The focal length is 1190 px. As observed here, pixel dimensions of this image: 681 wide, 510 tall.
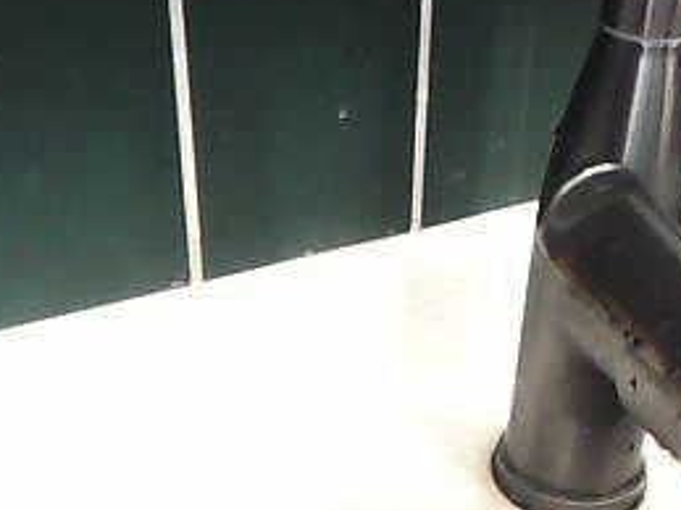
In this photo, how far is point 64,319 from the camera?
34.6 centimetres

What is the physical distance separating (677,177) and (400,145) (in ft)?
0.32

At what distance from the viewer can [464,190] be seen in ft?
1.30

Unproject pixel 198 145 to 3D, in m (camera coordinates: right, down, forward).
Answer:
(-0.040, -0.031, 0.343)

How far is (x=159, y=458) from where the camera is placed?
36.4cm

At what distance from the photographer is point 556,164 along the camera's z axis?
1.040 ft

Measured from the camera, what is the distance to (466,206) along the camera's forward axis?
402 millimetres

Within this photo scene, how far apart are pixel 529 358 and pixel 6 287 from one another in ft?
0.49

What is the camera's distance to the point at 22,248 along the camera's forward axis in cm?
33.1

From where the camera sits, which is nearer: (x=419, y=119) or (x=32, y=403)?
(x=32, y=403)

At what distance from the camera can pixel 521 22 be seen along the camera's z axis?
37.9cm

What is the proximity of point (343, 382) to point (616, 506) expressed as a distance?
97 millimetres

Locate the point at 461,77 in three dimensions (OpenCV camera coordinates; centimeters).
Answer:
(3.8, -5.5, 37.7)

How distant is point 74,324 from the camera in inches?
13.62

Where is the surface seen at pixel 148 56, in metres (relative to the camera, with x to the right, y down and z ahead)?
(-0.051, -0.052, 0.325)

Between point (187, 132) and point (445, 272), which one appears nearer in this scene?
point (187, 132)

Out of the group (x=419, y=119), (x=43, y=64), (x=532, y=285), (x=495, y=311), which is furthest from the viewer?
(x=495, y=311)

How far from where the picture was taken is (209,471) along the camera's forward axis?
368mm

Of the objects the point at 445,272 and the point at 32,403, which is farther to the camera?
the point at 445,272

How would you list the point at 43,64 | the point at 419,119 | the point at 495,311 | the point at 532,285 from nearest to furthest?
the point at 43,64, the point at 532,285, the point at 419,119, the point at 495,311

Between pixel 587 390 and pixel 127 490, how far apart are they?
142 mm

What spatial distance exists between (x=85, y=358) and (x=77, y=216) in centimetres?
4.1

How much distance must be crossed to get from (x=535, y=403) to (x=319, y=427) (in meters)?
0.08
